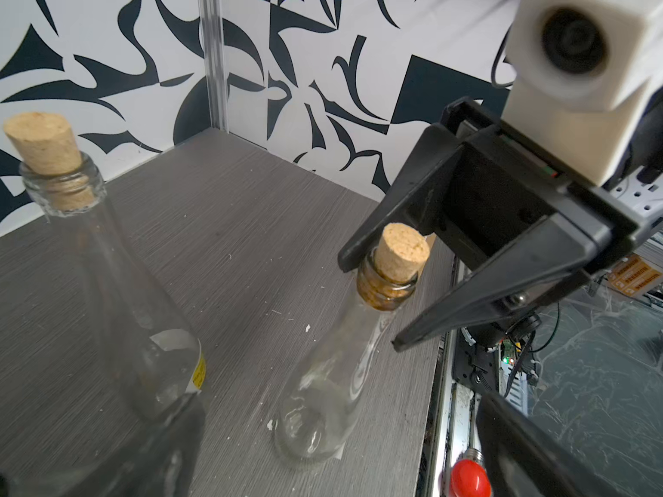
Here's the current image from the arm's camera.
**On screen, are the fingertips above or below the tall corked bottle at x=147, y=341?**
The fingertips appear below the tall corked bottle at x=147, y=341 in the picture.

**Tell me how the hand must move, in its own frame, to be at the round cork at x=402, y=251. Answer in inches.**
It's 1.2 inches right, 1.2 inches up and 2.0 inches forward in the gripper's frame.

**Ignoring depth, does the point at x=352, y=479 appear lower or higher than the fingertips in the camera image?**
In the camera image, the point at x=352, y=479 appears lower than the fingertips.

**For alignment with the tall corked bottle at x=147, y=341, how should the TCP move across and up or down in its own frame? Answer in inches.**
Shift 5.6 inches left and 2.8 inches down.

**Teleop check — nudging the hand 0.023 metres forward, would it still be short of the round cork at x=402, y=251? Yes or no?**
Yes

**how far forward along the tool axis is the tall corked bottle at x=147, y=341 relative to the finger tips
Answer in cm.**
10.4 centimetres from the fingertips.

